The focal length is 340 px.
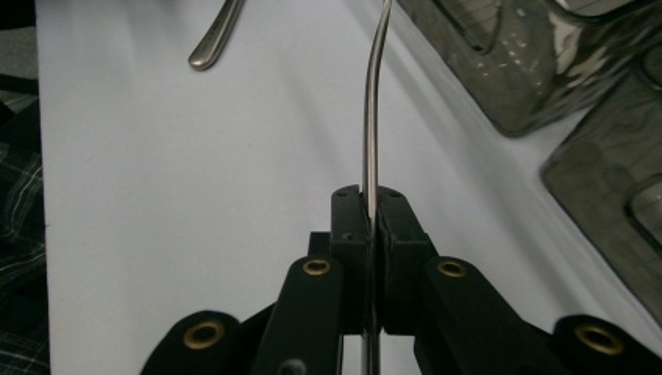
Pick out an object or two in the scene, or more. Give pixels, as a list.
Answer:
- thin curved metal utensil (372, 117)

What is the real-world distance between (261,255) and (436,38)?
159 mm

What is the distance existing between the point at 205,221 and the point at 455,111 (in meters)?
0.152

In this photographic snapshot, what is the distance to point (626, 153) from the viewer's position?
11.8cm

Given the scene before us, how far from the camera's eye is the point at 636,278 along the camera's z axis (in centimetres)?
13.8

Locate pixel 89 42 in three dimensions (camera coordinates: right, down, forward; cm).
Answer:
(-18.8, -11.2, 26.2)

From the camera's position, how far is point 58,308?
6.99 inches

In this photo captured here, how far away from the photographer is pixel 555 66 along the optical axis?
0.133 m

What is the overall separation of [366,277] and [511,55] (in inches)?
4.97

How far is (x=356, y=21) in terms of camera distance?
0.230 metres

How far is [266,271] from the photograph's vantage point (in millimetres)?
170

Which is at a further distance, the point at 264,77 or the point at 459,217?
the point at 264,77

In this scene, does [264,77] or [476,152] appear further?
[264,77]

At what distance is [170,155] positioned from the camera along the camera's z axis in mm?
207

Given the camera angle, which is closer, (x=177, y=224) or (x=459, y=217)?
(x=459, y=217)

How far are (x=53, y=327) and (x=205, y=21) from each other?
217 millimetres

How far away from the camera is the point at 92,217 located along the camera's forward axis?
198 mm

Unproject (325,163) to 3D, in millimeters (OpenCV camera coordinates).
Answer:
(-3, -13, 190)
